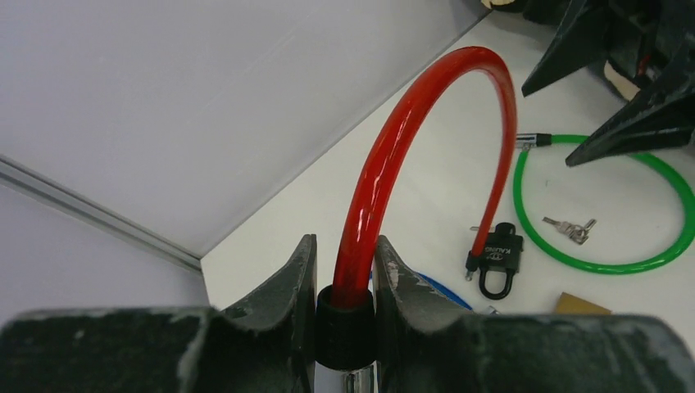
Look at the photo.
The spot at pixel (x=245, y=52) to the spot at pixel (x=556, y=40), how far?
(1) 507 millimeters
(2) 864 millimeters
1

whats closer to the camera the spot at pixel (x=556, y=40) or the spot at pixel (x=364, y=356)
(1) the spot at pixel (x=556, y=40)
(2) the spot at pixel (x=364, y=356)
2

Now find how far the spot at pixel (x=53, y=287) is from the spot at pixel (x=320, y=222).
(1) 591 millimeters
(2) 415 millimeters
2

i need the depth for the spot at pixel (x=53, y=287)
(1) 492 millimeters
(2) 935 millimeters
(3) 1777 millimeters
1

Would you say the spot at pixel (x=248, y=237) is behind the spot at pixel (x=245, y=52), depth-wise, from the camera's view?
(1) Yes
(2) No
1

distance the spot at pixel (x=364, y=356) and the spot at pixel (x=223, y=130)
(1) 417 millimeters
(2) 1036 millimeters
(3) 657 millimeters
3

